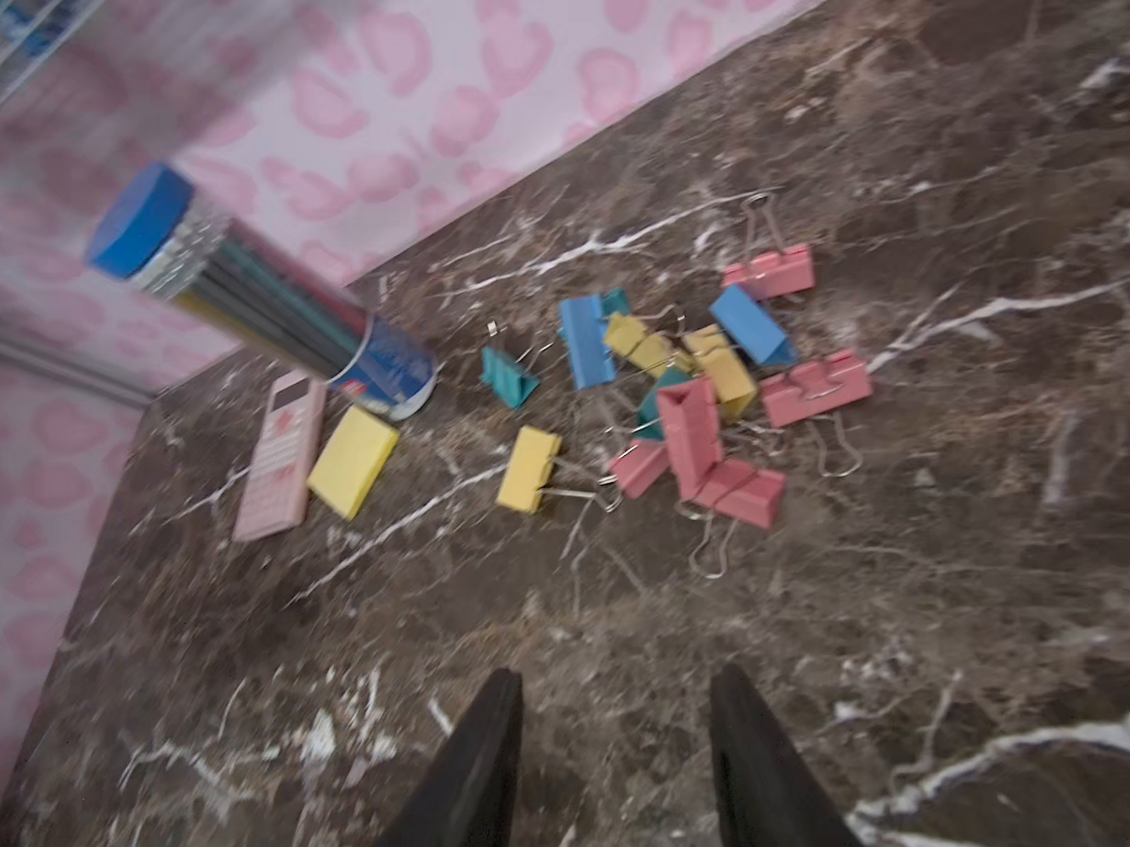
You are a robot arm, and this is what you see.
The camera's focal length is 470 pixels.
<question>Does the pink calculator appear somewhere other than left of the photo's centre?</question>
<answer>No</answer>
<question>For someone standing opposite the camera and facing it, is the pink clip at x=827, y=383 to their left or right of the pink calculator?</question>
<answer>Left</answer>
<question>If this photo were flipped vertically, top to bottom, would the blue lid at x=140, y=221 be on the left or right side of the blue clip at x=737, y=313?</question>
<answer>Left</answer>
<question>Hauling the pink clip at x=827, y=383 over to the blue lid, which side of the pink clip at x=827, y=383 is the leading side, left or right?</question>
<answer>Left</answer>
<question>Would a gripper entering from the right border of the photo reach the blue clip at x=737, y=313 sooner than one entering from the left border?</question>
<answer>Yes</answer>
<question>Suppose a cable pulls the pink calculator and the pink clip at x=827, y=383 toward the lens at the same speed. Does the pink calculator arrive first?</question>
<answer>No</answer>
